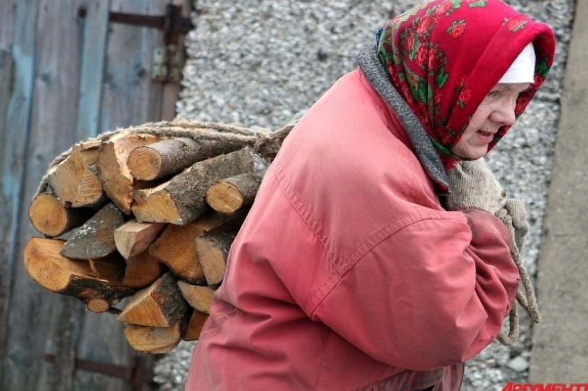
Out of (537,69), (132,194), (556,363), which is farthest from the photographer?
(556,363)

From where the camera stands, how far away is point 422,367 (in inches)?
129

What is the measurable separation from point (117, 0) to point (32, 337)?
5.84ft

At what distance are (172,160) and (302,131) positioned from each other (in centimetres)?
122

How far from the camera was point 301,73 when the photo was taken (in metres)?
6.94

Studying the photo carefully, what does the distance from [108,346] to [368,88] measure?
4183 millimetres

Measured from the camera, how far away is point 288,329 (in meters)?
3.39

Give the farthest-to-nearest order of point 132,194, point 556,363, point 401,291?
point 556,363, point 132,194, point 401,291

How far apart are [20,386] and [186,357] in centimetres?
108

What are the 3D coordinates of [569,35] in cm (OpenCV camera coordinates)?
(119, -69, 657)

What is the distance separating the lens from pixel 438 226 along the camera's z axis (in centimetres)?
308

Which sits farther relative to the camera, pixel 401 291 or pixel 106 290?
pixel 106 290

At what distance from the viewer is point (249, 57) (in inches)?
276

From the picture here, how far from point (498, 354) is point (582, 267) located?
0.55 meters

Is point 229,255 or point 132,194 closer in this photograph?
point 229,255

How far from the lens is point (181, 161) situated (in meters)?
4.65

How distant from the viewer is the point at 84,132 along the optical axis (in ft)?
23.9

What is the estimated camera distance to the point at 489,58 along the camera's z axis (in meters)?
3.24

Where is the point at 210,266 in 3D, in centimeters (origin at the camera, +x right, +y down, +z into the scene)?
(-25, 22, 460)

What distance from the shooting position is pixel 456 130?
3435 millimetres

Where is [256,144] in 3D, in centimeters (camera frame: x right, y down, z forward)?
(-12, -16, 491)

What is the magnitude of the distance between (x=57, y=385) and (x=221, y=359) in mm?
4249

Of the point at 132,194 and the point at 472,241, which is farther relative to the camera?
the point at 132,194
